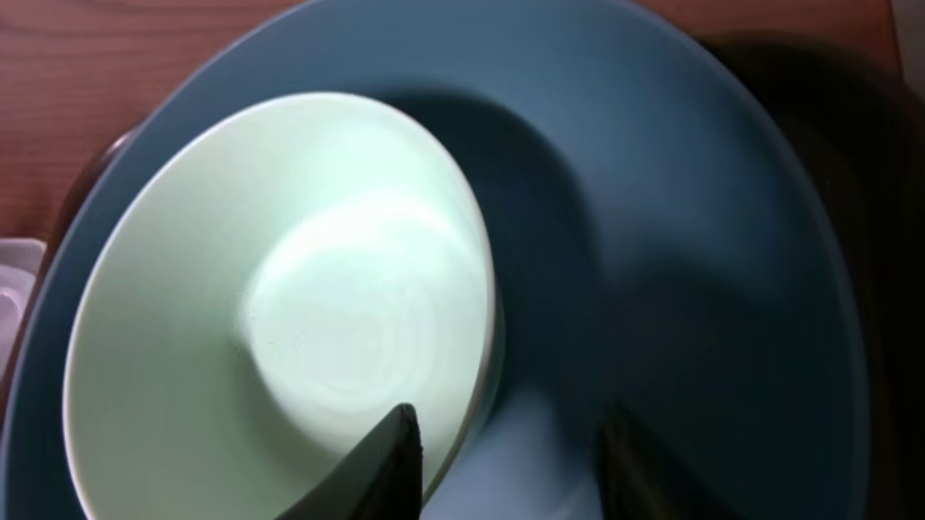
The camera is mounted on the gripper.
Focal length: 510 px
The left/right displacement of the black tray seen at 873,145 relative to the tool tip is 10 centimeters right.
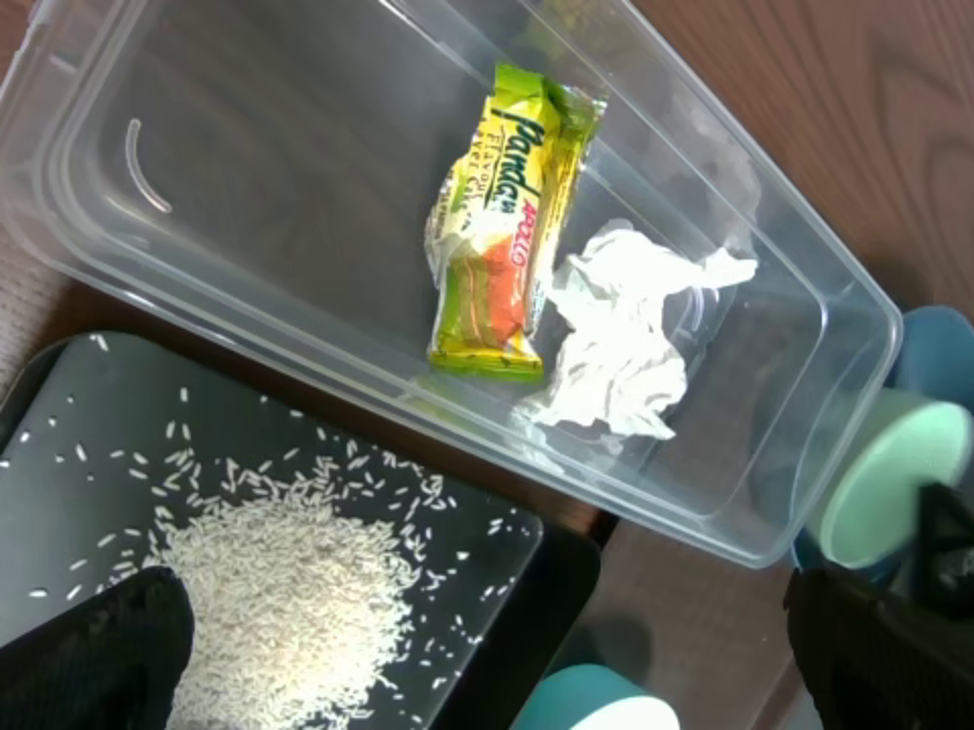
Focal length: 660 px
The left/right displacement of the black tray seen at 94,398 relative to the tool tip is 14 centimeters left.
